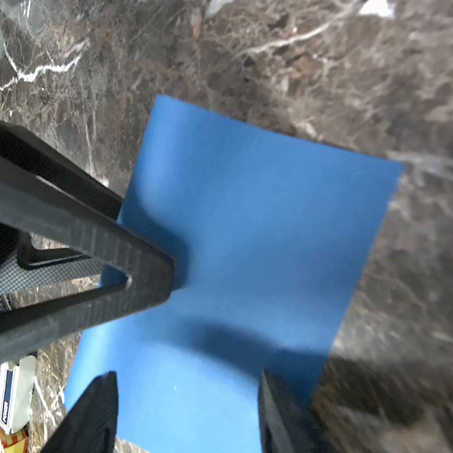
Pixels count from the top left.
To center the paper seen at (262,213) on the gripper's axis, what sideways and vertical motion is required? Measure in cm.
Aligning the claw with the paper seen at (262,213) in the end effector's frame takes 2.4 centimeters to the right and 4.5 centimeters up.
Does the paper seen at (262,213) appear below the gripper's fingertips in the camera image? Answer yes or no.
No.
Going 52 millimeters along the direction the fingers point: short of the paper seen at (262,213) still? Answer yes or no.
no
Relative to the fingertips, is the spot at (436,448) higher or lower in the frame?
In the frame, the spot at (436,448) appears lower than the fingertips.
